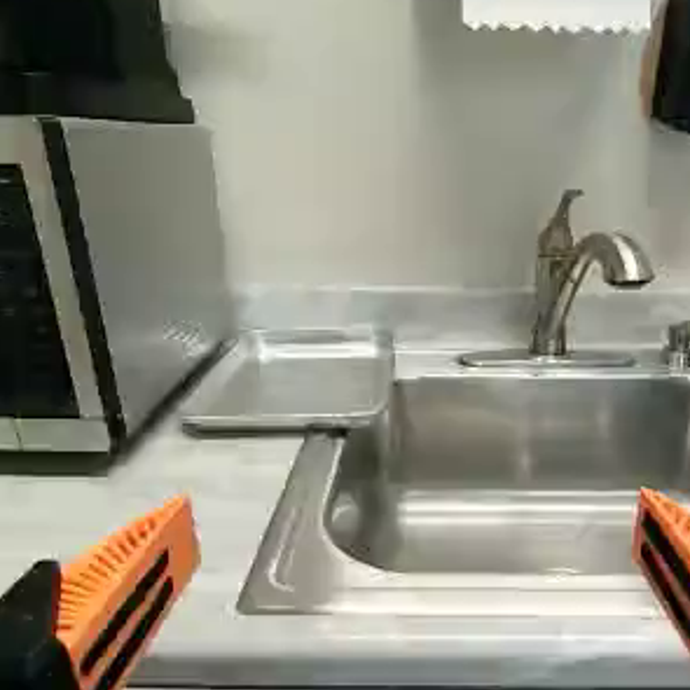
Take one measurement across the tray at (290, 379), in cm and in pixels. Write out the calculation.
Physical span: about 25.0 cm
Edges: (205, 384), (392, 375)
Span in pixels = sqrt((392 - 205)^2 + (384 - 375)^2) = 187 px
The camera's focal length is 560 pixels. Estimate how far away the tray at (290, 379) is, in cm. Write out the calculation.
Depth = focal length * physical span / span in pixels = 560 * 25.0 / 187 = 74.9 cm
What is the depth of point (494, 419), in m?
0.81
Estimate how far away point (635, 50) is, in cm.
77.8
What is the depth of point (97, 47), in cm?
55.4
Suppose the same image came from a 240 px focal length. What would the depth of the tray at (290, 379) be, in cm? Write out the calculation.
Depth = focal length * physical span / span in pixels = 240 * 25.0 / 187 = 32.1 cm
